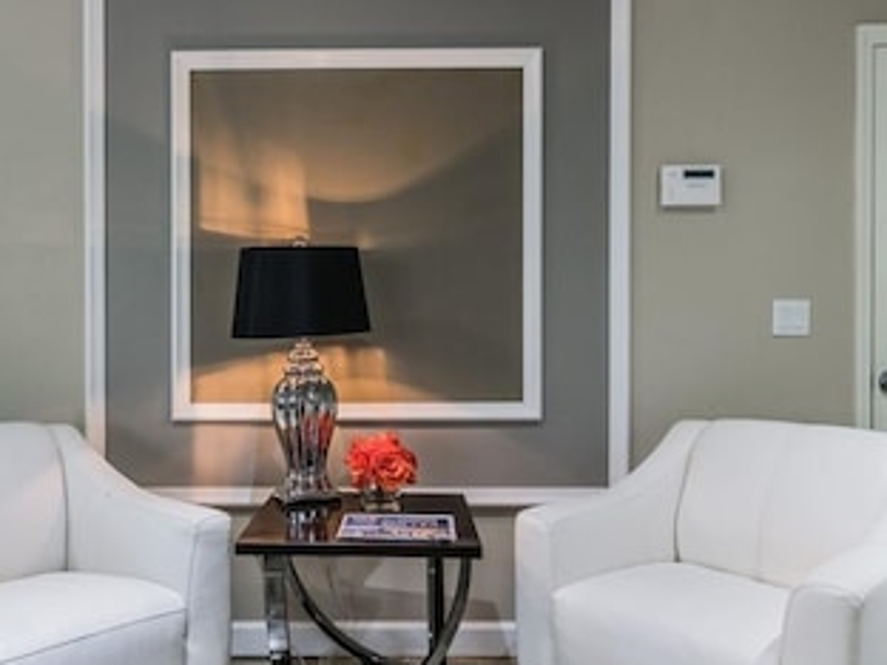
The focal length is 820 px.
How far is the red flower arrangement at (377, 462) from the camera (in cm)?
230.7
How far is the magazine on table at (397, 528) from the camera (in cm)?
207.8
